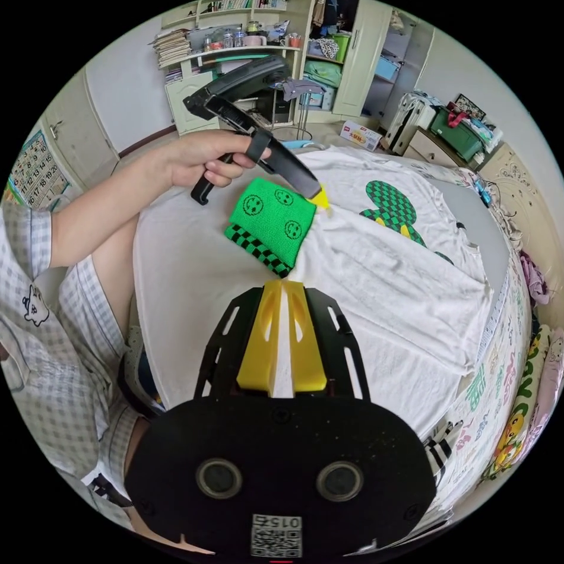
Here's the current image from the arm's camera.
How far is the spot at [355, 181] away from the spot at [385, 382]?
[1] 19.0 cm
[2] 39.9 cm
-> 2
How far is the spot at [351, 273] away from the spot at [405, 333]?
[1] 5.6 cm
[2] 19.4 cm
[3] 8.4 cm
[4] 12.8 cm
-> 4
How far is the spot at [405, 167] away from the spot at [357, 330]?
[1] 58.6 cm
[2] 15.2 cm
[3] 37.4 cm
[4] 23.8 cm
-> 1
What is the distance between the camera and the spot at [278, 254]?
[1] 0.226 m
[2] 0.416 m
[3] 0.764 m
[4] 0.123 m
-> 1
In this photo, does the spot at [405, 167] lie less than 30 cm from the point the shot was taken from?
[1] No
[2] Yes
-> 1
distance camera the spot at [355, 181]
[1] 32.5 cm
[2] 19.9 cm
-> 1
